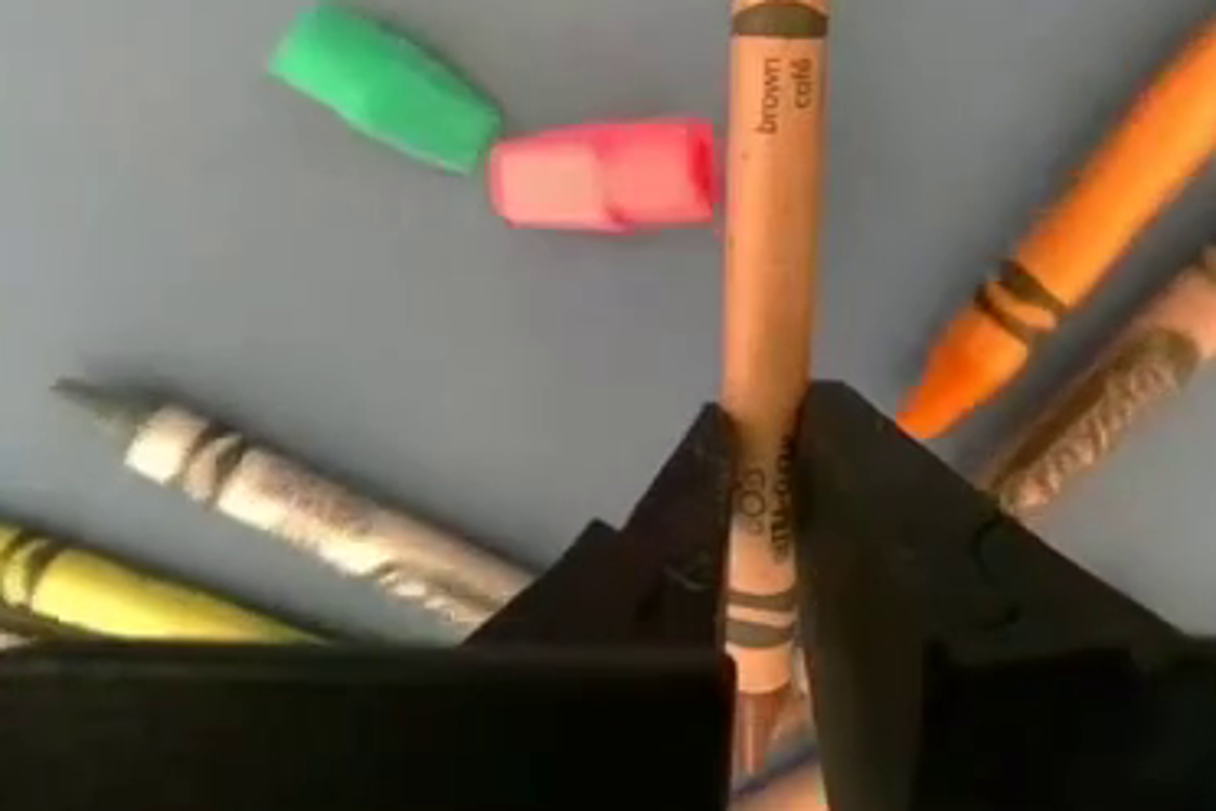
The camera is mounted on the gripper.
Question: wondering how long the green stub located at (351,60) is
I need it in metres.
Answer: 0.024 m

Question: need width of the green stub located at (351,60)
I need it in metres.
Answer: 0.011 m

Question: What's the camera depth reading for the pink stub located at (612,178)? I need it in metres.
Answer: 0.115 m

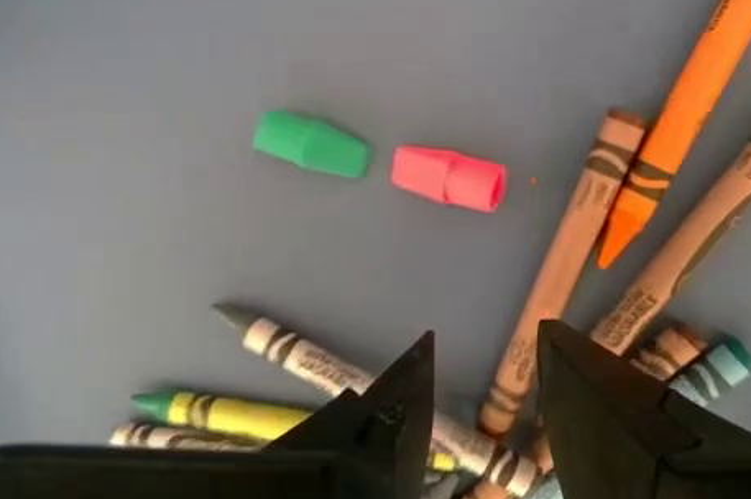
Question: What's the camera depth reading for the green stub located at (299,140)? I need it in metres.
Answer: 0.115 m

